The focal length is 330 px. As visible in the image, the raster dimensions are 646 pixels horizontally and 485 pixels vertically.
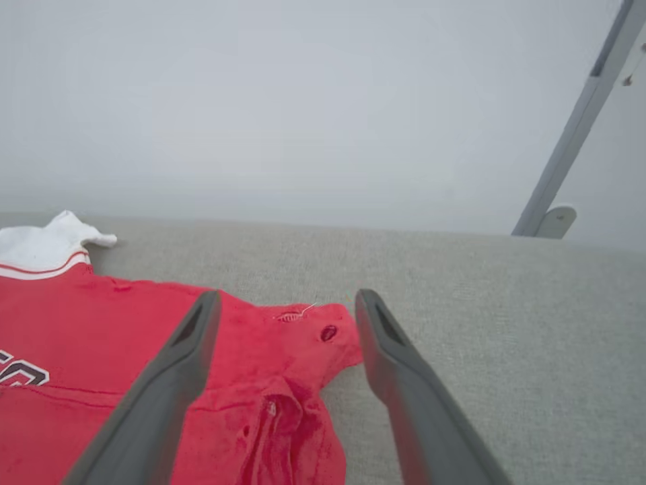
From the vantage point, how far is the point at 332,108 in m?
0.417

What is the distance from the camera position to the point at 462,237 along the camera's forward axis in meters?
0.365

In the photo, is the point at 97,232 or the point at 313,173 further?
the point at 313,173

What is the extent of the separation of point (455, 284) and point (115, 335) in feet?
0.959

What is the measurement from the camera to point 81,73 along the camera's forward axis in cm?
39.2

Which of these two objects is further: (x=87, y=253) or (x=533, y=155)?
(x=533, y=155)

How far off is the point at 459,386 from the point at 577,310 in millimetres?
137

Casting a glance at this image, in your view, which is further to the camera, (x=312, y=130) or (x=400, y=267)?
(x=312, y=130)

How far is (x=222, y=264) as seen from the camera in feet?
1.043

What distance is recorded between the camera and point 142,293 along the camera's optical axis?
0.280 metres

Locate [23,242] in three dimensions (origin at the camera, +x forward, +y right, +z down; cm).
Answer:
(30.9, -31.4, 0.0)

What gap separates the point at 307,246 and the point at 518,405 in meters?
0.208

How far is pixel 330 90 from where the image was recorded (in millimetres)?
402

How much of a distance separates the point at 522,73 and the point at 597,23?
74 mm

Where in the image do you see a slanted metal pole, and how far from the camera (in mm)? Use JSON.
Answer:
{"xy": [584, 114], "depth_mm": 458}

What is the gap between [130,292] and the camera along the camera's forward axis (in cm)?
28.0

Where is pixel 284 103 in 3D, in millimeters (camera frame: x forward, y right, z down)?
(414, -49, -173)

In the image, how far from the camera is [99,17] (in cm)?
34.5
